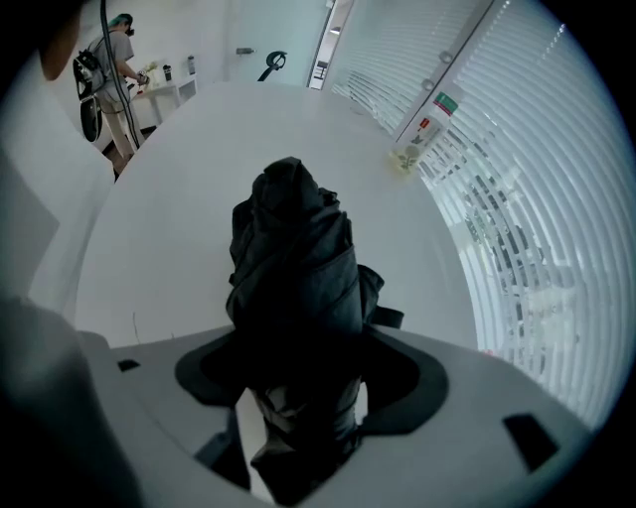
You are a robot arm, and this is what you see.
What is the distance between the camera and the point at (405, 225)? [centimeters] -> 23.2 cm.
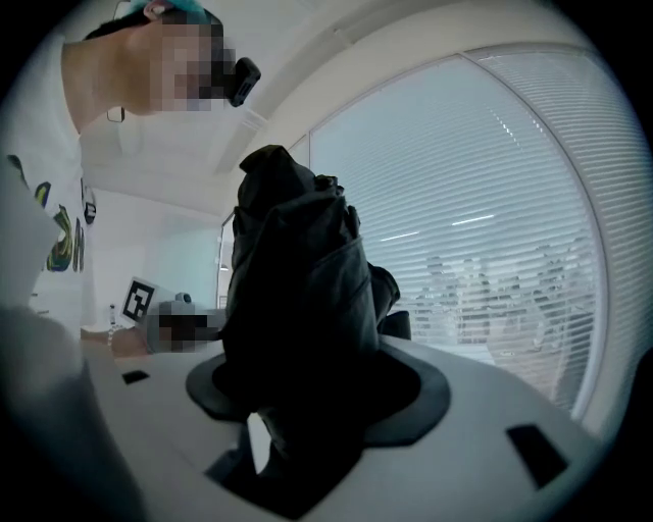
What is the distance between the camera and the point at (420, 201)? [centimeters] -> 46.8 cm.
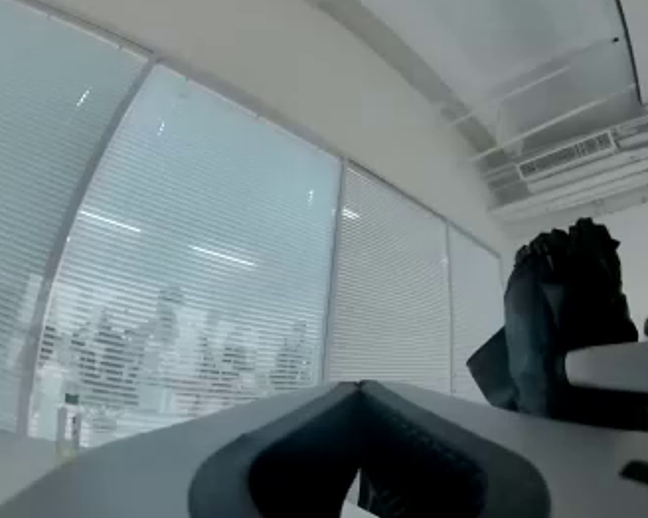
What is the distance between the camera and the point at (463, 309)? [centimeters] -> 213.1 cm.
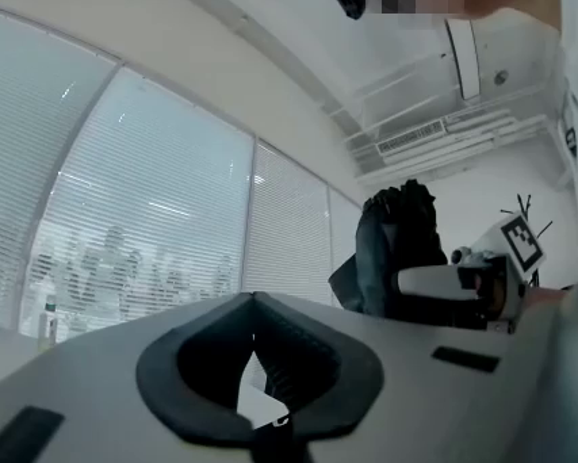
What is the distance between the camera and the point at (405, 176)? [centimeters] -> 295.8 cm.
